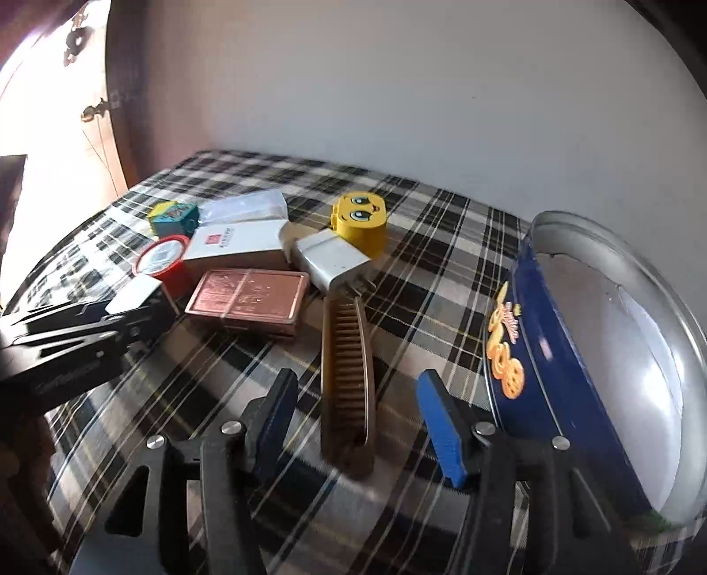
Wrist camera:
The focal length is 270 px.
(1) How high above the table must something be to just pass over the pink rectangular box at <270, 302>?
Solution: It reaches 18 mm.
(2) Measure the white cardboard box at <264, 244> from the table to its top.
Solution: I'd say 28 mm.
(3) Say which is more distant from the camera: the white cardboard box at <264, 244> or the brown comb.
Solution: The more distant is the white cardboard box.
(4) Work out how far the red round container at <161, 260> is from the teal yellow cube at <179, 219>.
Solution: Around 51 mm.
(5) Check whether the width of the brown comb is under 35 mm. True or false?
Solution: true
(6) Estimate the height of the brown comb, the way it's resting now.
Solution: I'd say 15 mm.
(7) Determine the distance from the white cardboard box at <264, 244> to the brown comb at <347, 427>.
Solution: approx 125 mm
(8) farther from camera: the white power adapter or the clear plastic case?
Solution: Probably the clear plastic case.
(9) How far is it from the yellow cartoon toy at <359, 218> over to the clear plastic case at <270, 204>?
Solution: It's about 86 mm.
